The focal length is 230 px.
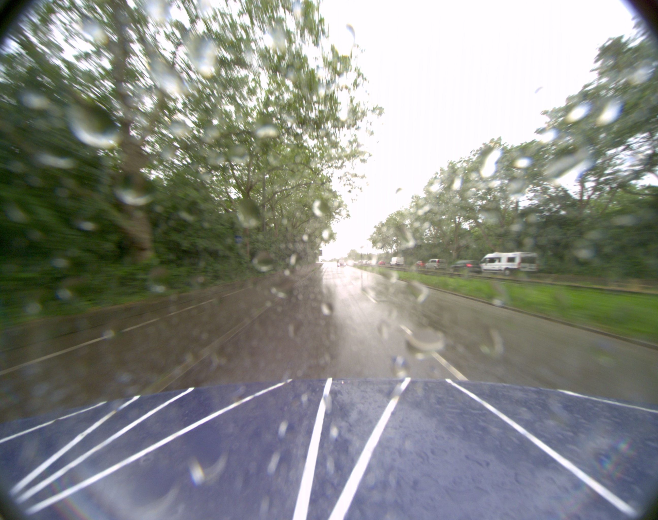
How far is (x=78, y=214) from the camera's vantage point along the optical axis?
21.6 ft

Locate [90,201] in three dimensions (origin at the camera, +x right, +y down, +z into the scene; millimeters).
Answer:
(-6935, -1755, 6672)

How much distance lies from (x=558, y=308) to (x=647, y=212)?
2386cm

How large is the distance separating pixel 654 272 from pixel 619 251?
373cm

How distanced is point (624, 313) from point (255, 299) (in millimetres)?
10165

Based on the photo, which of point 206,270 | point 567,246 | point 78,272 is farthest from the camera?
point 567,246

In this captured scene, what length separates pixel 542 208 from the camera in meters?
26.5

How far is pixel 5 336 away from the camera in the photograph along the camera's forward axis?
4791 millimetres

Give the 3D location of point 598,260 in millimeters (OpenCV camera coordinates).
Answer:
(26108, -212, 22483)

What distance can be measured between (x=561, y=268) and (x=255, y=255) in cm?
3173

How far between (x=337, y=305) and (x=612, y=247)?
2682cm

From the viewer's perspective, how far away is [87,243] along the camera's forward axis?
694cm

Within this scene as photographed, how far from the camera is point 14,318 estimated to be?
5.30m

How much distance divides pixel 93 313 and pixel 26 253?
216 cm

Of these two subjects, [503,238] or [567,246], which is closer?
[567,246]

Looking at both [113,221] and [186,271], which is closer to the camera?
[113,221]

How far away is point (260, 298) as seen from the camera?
959 centimetres

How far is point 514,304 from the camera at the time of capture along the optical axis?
271 inches

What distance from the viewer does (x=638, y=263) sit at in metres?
18.6

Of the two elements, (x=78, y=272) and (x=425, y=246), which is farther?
(x=425, y=246)

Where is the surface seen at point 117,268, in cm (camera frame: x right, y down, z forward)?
(-758, 21, 825)

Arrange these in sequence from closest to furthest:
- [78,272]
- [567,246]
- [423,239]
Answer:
[78,272], [567,246], [423,239]

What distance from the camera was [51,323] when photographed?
5.67 metres
